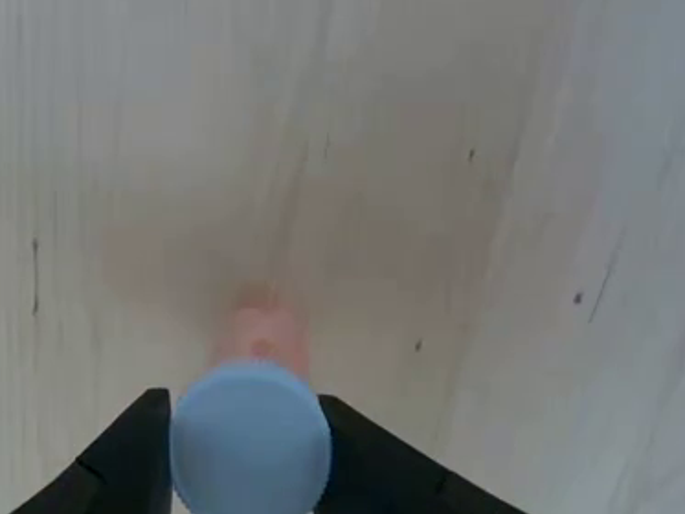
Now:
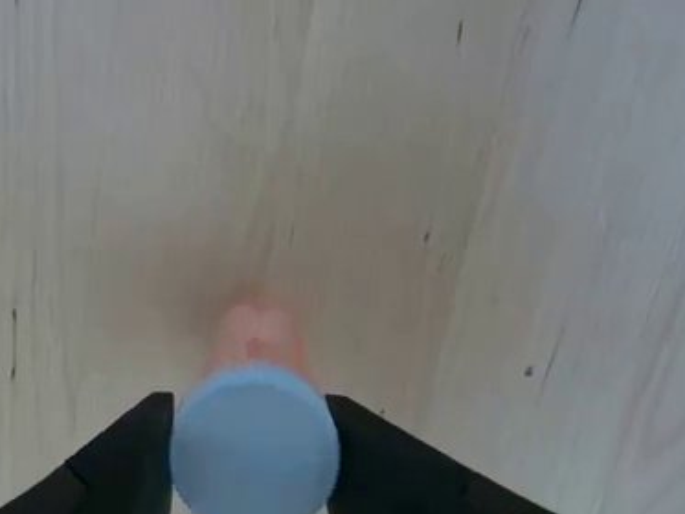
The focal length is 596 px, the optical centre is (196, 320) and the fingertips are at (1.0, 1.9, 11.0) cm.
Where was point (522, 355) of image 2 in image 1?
[571, 281]
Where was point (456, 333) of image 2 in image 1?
[500, 257]
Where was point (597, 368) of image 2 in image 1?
[654, 292]
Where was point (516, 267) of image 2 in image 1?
[569, 185]
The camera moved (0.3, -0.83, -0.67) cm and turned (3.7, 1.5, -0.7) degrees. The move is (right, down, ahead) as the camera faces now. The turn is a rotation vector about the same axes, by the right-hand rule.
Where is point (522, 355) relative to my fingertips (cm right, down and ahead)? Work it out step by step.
In image 1: (571, 281)
Lens distortion: small
With the camera's turn undone = (571, 281) rotated by (-3.7, -1.5, 0.7) degrees = (549, 324)
Shift in y = 324 - 355 = -31 px
Pixels from centre = 324 - 320 = 4 px
Depth = (focal length · move down - pixels from centre · move ahead) / shift = (596 · (-0.83) - 4 · (-0.67)) / (-31) = (-494.68 - (-2.68)) / (-31) = -492 / (-31) = 15.9 cm
Right of the camera = (x - centre x) · depth / focal length = (522 - 196) · 15.9 / 596 = 8.7 cm
Down from the camera = (y - centre y) · depth / focal length = (355 - 320) · 15.9 / 596 = 0.9 cm
Offset = (right, down, depth) - fingertips = (8.7, 0.9, 15.9) - (1.0, 1.9, 11.0) = (7.7, -1.0, 4.9) cm
Between the fingers? no
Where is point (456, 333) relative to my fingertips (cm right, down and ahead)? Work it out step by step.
In image 1: (500, 257)
Lens distortion: small
With the camera's turn undone = (500, 257) rotated by (-3.7, -1.5, 0.7) degrees = (480, 300)
Shift in y = 300 - 333 = -33 px
Pixels from centre = 300 - 320 = -20 px
Depth = (focal length · move down - pixels from centre · move ahead) / shift = (596 · (-0.83) - (-20) · (-0.67)) / (-33) = (-494.68 - 13.4) / (-33) = -508.08 / (-33) = 15.4 cm
Right of the camera = (x - centre x) · depth / focal length = (456 - 196) · 15.4 / 596 = 6.7 cm
Down from the camera = (y - centre y) · depth / focal length = (333 - 320) · 15.4 / 596 = 0.3 cm
Offset = (right, down, depth) - fingertips = (6.7, 0.3, 15.4) - (1.0, 1.9, 11.0) = (5.7, -1.6, 4.4) cm
Between the fingers? no
